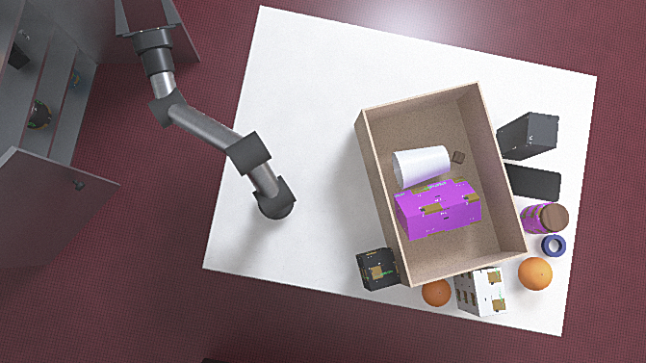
<question>Depth to pixel x=411, y=319, please. (Unit: centimeters) Digits only.</question>
<answer>203</answer>
<question>If I drew a straight line from the cup at x=419, y=165 to the box at x=437, y=208, how long would it be? (Unit: centimeters) Digits only.</question>
<answer>11</answer>
<question>depth check: the box at x=437, y=208 vs pixel x=627, y=153, which is farther</question>
<answer>pixel x=627, y=153</answer>
<question>please estimate depth for pixel x=508, y=249
(Unit: centimeters) Digits only.</question>
<answer>139</answer>
